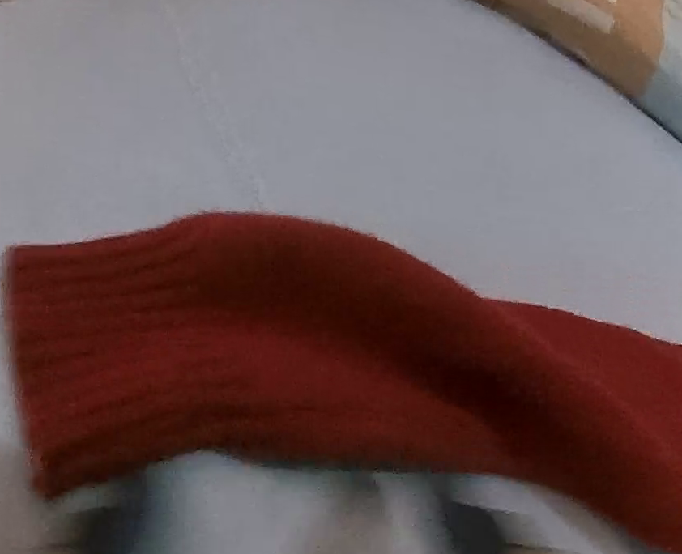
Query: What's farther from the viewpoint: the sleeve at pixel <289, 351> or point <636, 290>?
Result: point <636, 290>
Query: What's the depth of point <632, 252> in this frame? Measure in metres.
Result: 0.278
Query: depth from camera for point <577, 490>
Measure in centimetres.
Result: 13.8
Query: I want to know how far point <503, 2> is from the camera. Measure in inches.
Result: 22.2
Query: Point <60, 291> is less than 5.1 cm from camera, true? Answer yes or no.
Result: No
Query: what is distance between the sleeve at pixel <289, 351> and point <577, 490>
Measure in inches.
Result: 4.1
